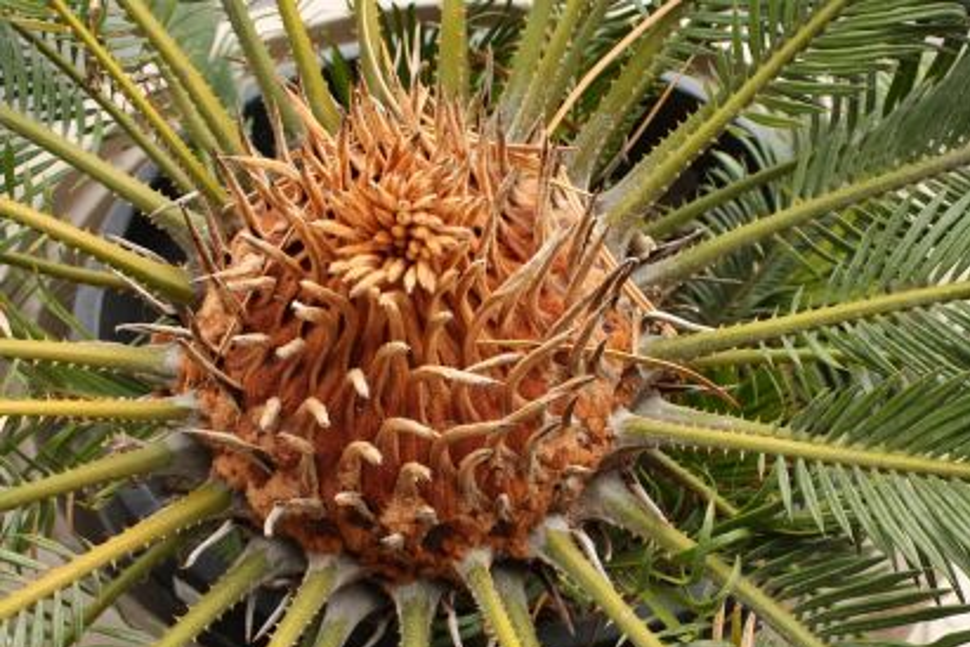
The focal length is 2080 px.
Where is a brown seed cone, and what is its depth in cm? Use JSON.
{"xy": [411, 338], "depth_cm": 125.7}
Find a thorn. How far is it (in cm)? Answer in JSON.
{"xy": [154, 329], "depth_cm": 133.6}
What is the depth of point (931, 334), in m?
1.33
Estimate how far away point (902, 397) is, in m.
1.23
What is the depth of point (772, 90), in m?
1.46
